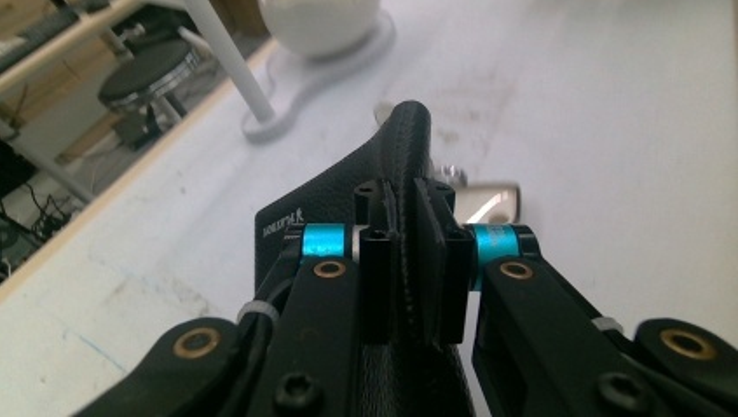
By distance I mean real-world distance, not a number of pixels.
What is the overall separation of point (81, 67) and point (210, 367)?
2144 millimetres

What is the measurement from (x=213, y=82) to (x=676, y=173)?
8.007 feet

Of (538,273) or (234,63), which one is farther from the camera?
(234,63)

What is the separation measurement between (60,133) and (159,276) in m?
1.67

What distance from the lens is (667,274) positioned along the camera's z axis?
0.18 metres

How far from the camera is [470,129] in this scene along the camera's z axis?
11.82 inches

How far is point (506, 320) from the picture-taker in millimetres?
64

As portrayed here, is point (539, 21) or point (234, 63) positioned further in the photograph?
point (539, 21)

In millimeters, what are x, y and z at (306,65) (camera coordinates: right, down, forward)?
(-74, -168, 444)

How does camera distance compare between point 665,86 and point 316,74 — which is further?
point 316,74

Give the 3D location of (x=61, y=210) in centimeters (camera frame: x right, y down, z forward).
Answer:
(-139.4, 0.8, 170.4)

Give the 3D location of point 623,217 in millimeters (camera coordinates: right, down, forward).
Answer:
(144, 5, 212)

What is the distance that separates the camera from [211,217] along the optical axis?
330 millimetres

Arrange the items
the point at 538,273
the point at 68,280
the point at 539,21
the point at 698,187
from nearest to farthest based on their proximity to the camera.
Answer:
the point at 538,273 → the point at 698,187 → the point at 68,280 → the point at 539,21

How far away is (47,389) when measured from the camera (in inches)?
10.18

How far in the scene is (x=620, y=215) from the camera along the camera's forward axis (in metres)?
0.21

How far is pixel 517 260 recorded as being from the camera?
7.8 centimetres

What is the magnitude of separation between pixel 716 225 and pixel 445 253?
0.654 feet

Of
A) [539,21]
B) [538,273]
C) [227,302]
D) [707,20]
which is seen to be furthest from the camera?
[539,21]

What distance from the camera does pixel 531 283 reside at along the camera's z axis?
70 mm

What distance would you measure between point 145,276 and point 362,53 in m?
0.31

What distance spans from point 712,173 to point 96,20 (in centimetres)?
163.8

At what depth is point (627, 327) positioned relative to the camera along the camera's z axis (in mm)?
176
